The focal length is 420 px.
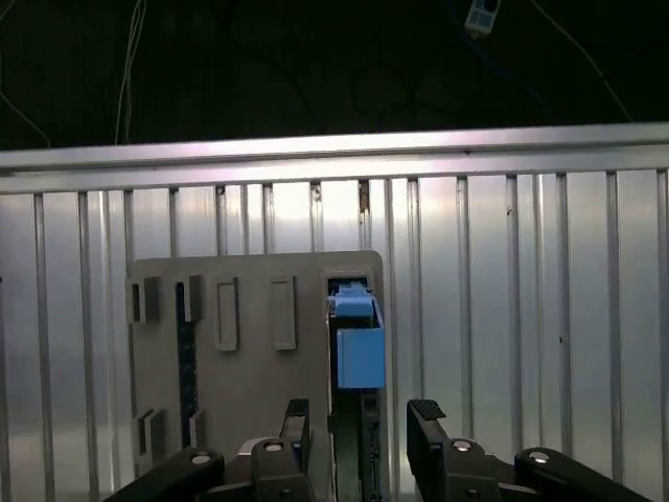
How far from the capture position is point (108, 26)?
120.8 cm

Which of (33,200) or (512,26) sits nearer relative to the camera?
(33,200)

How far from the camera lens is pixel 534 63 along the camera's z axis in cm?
113.7

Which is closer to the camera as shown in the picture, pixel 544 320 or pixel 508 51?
pixel 544 320

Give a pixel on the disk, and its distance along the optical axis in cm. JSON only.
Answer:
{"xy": [361, 350], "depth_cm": 18.3}

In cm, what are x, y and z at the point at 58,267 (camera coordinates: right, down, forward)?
(-23.7, 0.9, 35.3)

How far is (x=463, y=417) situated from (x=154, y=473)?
0.293m

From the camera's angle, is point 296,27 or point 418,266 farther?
point 296,27

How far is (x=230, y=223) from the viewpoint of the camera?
13.66 inches

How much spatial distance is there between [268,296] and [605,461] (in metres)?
0.305

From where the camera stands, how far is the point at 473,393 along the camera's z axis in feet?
1.108

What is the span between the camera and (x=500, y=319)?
0.337 metres

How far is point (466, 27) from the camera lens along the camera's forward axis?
1.144 meters

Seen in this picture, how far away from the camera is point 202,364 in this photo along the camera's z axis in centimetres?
33.8

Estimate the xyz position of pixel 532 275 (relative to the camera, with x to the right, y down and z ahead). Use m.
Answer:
(0.163, 0.015, 0.336)

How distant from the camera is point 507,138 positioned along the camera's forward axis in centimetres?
33.3

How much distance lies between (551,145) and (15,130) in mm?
1474

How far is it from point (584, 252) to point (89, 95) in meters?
1.363
